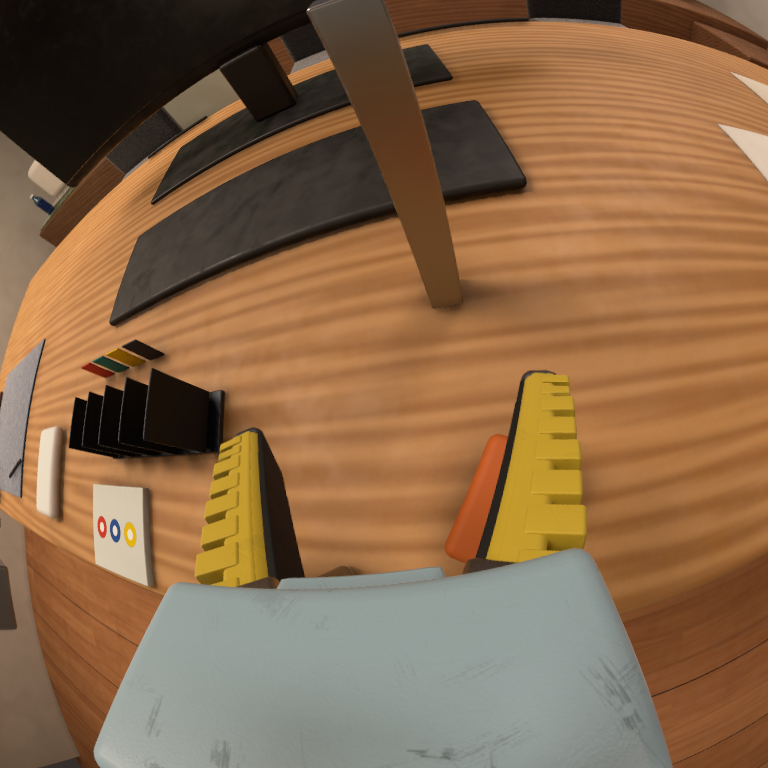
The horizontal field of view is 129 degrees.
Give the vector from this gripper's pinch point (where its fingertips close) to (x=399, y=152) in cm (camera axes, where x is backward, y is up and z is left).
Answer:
(-0.9, 13.9, -0.5)

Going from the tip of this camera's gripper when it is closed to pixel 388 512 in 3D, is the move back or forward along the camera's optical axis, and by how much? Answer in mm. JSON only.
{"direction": "forward", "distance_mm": 127}

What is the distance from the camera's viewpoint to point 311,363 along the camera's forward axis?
1.081ft

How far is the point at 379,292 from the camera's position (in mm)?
331

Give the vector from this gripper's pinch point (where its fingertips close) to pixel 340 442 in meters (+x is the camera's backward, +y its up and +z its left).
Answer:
(-0.157, -0.032, 0.042)

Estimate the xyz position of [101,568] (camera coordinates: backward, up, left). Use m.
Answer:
(-0.351, -0.292, 0.447)

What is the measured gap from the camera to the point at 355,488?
0.919 ft

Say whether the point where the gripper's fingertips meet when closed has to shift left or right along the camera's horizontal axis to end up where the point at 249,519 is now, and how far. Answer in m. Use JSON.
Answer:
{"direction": "left", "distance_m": 0.040}

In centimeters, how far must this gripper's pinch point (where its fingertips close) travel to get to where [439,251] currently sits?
15.0

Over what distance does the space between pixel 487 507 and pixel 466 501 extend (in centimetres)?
1.5

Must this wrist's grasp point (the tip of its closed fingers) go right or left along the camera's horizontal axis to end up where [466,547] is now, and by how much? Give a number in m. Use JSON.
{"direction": "right", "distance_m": 0.049}

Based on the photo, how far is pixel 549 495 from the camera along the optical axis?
2.62 inches

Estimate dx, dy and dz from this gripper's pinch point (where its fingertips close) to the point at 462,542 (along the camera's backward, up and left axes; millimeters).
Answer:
(-59, -82, -47)

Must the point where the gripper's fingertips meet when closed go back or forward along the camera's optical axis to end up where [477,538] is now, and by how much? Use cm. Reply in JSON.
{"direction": "forward", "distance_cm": 5.7}

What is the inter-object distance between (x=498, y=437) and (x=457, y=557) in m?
0.08

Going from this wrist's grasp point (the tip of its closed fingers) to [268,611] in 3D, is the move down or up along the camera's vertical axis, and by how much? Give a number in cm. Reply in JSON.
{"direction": "down", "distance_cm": 1.7}

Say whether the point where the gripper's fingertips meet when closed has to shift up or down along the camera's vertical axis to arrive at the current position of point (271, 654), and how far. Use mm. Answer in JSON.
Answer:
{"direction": "down", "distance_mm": 20}

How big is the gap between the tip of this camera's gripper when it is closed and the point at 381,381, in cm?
16.4

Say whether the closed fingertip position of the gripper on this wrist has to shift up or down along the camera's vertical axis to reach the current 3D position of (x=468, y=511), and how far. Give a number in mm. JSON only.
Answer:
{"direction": "down", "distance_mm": 62}
